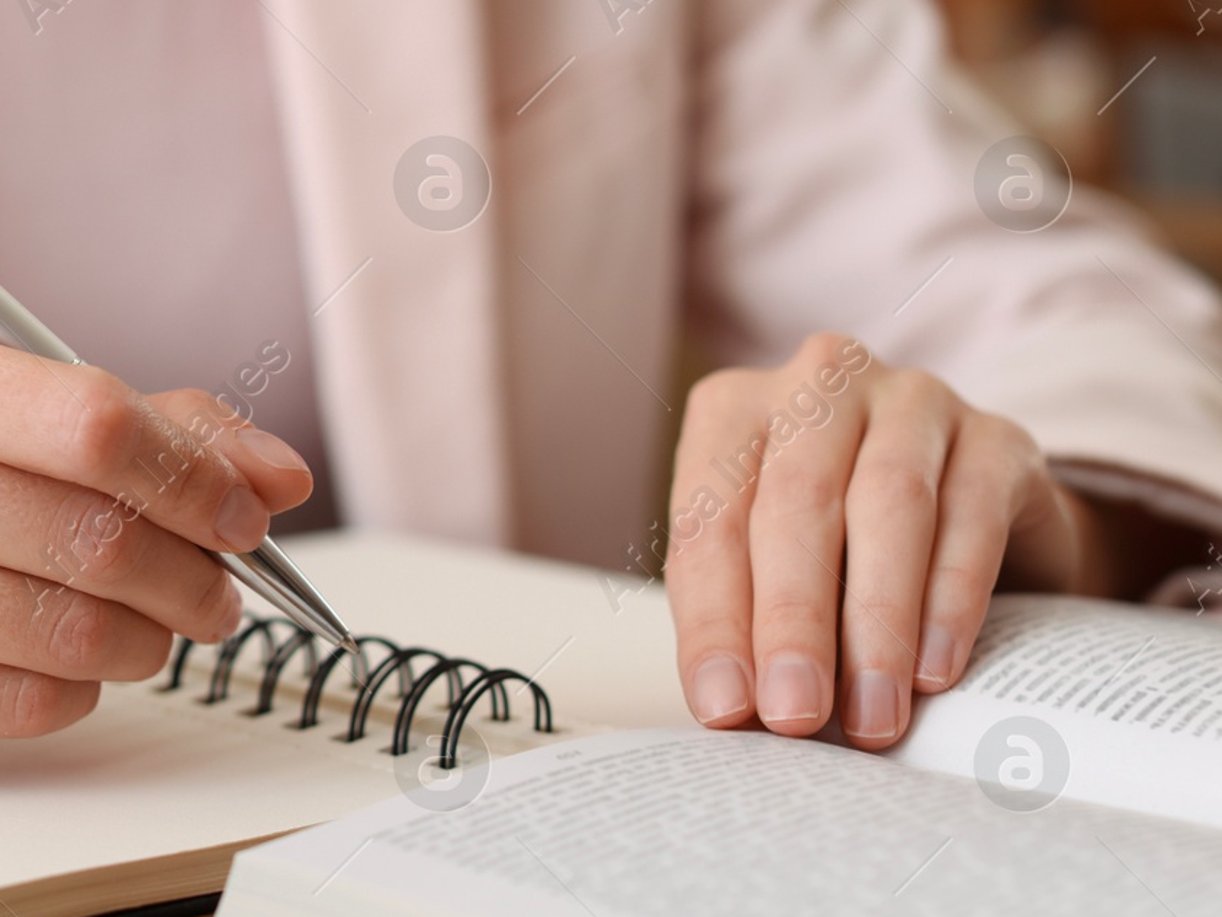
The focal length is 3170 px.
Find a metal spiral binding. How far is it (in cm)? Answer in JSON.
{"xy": [369, 687], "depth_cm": 54.3}
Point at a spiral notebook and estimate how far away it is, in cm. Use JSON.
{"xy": [77, 785], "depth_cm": 51.7}
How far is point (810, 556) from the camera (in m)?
0.545
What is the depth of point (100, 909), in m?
0.478
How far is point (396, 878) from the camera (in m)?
0.450
